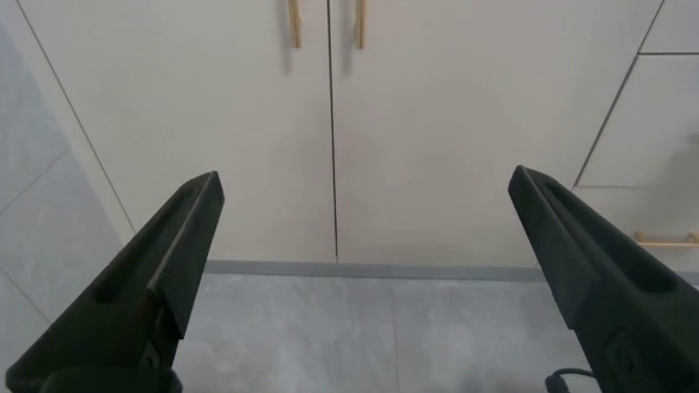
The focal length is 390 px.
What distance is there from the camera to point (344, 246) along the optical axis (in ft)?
2.491

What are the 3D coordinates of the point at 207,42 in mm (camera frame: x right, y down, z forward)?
(-189, -204, 511)

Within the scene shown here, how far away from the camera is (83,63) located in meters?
0.533

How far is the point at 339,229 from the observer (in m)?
0.731

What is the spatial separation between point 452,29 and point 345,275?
566 mm

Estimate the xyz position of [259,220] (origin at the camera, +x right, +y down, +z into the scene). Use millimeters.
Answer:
(-166, 45, 718)

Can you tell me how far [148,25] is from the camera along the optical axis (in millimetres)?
498

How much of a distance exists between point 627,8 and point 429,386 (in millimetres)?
648

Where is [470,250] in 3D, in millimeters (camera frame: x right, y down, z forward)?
(231, 104, 754)

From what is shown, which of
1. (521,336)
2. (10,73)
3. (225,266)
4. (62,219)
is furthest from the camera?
(225,266)

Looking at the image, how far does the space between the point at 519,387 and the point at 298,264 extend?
49.0cm

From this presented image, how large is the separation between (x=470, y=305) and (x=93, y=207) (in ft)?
2.480

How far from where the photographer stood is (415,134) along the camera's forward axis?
0.594 meters

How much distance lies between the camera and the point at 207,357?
29.40 inches

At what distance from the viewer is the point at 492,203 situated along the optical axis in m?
0.680

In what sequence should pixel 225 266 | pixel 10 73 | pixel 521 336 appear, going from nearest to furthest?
1. pixel 10 73
2. pixel 521 336
3. pixel 225 266

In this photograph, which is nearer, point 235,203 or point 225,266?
point 235,203

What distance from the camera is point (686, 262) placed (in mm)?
763

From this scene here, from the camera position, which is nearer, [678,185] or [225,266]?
[678,185]

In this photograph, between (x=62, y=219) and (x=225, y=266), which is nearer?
(x=62, y=219)

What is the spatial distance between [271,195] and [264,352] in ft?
1.050

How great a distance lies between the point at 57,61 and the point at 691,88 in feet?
2.879

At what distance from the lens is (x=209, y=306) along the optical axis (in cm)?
82.8
